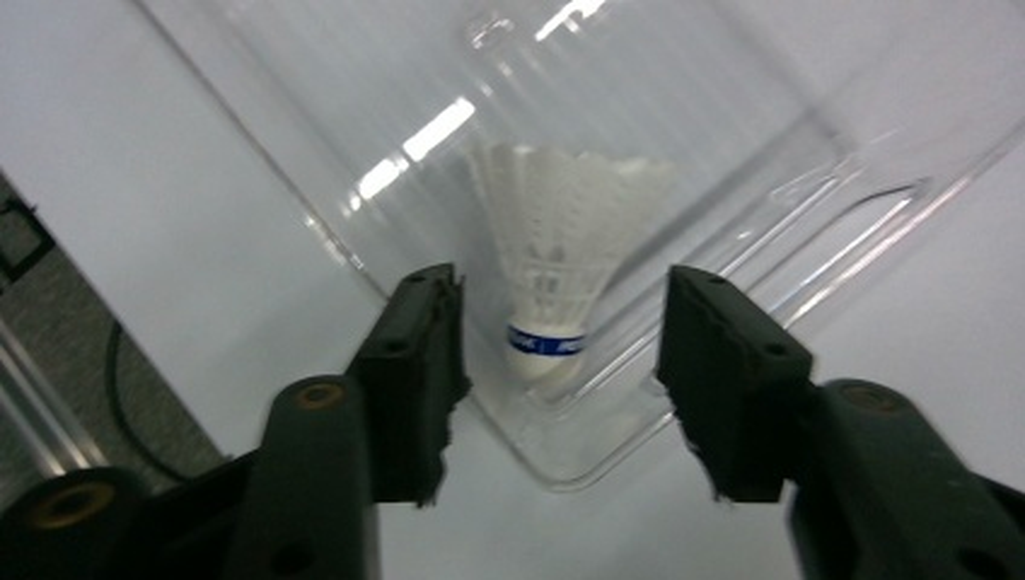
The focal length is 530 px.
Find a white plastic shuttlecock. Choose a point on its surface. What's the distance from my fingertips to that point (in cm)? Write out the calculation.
Where the fingertips would meet: pixel (557, 325), depth ≈ 11.4 cm
White plastic shuttlecock: pixel (571, 204), depth ≈ 15.5 cm
Ahead = object depth - fingertip depth = 15.5 - 11.4 = 4.1 cm
Right of the fingertips ≈ 0.8 cm
Down from the fingertips ≈ -3.3 cm
Total distance = √(ahead² + right² + down²) = √(4.1² + 0.8² + (-3.3)²) = 5.3 cm
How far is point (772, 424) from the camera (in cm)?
7.5
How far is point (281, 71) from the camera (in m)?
0.20
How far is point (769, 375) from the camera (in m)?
0.07
